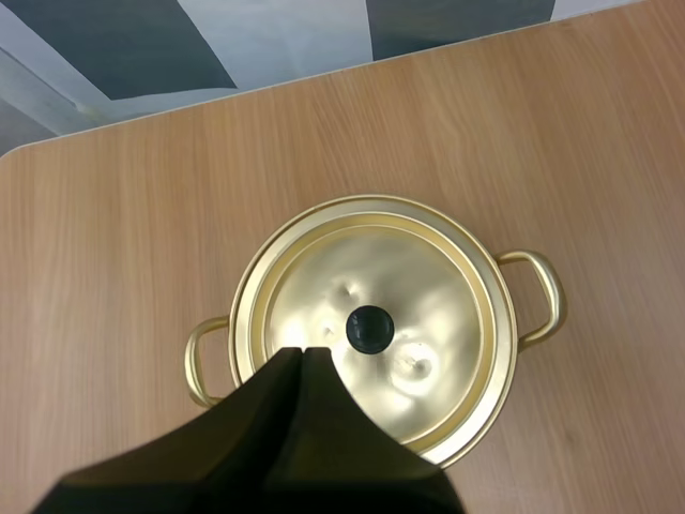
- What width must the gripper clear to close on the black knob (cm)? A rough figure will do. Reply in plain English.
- The estimated width of the black knob is 3cm.
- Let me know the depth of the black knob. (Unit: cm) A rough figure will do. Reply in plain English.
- The estimated depth of the black knob from the camera is 22cm.
